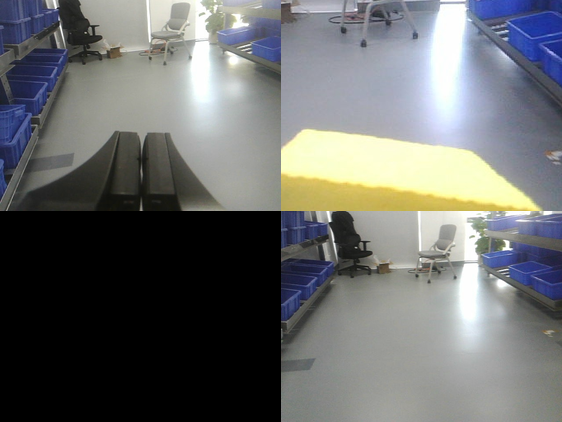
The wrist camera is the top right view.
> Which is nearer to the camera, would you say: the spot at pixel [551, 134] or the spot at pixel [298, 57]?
The spot at pixel [551, 134] is in front.
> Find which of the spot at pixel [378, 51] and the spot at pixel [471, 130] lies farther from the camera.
The spot at pixel [378, 51] is more distant.
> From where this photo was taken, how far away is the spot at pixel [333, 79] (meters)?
Approximately 2.8 m.
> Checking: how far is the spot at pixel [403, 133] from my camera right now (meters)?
Somewhere near 2.2 m.
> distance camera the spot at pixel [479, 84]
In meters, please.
Depth: 2.8 m.
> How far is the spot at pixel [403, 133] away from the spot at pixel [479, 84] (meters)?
Looks like 0.8 m.
